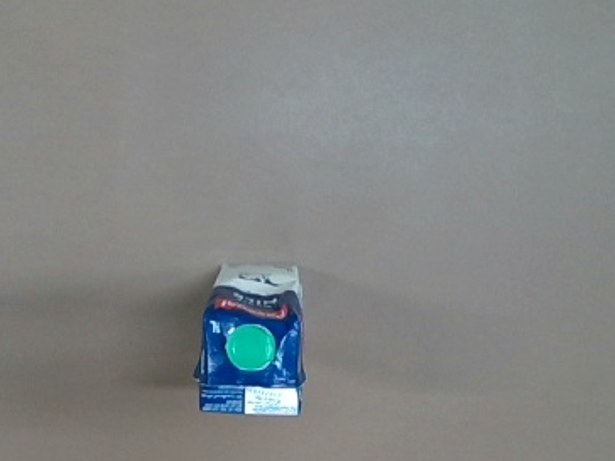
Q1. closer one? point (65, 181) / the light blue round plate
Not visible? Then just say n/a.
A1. n/a

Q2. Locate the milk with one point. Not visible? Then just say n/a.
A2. (252, 358)

